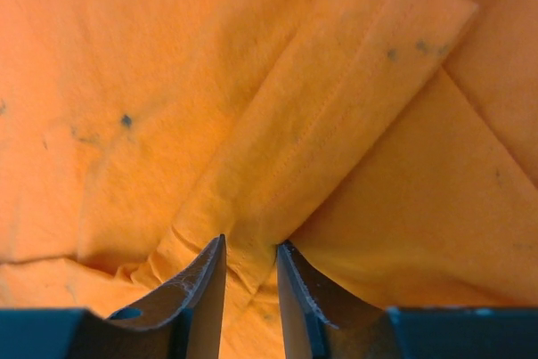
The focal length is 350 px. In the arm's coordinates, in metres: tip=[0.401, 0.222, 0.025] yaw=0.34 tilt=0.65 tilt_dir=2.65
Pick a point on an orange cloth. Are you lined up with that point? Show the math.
Orange cloth: at (154, 118)
Where the gripper would land if lowered vertically: (254, 241)
Offset right in the image ~ -0.052 m
Offset up in the image ~ 0.048 m
Image right, in the arm's axes = (cos(yaw), sin(yaw)) = (cos(0.34), sin(0.34)) = (0.943, 0.333)
Image up, in the arm's axes = (-sin(yaw), cos(yaw)) = (-0.333, 0.943)
Move = offset right * image right + offset up * image up = -0.052 * (0.943, 0.333) + 0.048 * (-0.333, 0.943) = (-0.065, 0.028) m
Target = tip + move = (0.401, 0.222) + (-0.065, 0.028) = (0.336, 0.250) m
Distance to move = sqrt((-0.065)**2 + 0.028**2) = 0.071 m
Lined up (within 0.02 m)? 0.071 >= 0.02, so no
